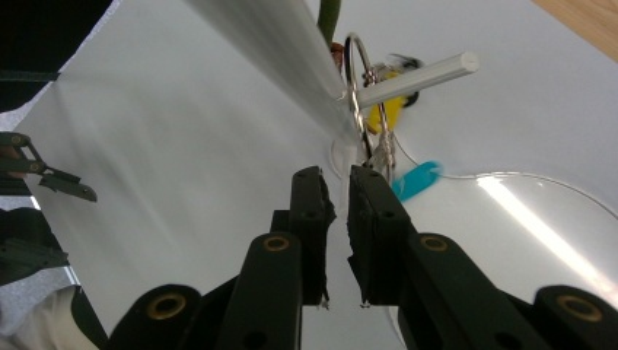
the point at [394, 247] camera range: 77 millimetres
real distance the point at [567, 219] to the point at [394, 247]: 209 millimetres
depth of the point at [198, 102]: 323 millimetres
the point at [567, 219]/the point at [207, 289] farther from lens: the point at [207, 289]
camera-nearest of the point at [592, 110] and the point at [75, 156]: the point at [592, 110]
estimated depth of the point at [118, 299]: 335 millimetres
